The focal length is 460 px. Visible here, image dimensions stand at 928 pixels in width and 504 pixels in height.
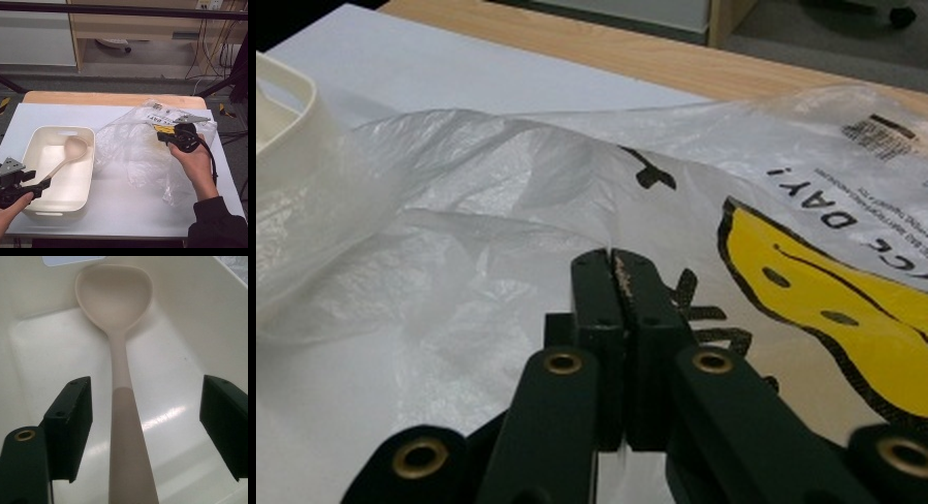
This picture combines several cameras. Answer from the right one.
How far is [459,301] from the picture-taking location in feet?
0.823

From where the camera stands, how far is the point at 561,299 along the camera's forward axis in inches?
9.67

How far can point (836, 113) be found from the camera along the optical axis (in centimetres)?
30.2

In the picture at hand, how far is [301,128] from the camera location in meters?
0.219

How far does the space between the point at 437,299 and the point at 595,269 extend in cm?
17.7

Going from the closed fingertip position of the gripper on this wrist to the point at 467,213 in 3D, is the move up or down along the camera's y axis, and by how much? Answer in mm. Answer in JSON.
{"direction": "up", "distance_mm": 31}

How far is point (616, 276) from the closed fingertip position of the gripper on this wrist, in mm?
15

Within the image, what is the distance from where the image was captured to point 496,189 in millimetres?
295

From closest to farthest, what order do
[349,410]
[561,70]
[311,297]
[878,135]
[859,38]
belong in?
[349,410] < [311,297] < [878,135] < [561,70] < [859,38]

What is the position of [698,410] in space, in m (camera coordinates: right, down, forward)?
(0.014, 0.021, 0.062)

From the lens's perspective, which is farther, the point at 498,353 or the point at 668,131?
the point at 668,131

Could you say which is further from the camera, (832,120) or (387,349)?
(832,120)

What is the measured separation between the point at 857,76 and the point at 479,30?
1.229 m

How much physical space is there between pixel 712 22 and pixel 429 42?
118.7cm

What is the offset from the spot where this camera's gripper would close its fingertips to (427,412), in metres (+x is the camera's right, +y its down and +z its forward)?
(-0.082, 0.072, 0.104)

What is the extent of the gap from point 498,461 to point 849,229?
0.845 feet

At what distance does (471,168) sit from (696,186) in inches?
5.75

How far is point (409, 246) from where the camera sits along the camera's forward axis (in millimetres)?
274

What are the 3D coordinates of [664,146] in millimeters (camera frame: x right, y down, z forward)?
(49, -73, 317)

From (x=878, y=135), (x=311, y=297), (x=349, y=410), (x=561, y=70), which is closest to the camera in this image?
(x=349, y=410)

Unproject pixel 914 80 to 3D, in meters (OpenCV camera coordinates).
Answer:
(0.867, -0.462, 1.279)

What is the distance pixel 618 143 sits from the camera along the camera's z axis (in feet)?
1.061

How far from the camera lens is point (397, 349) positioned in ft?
0.785

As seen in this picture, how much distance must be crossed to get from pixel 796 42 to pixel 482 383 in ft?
5.182

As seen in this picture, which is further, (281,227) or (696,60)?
(696,60)

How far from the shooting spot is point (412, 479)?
2.00 inches

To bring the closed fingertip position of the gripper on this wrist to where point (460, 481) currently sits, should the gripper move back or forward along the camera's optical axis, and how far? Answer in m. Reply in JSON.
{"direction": "back", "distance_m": 0.061}
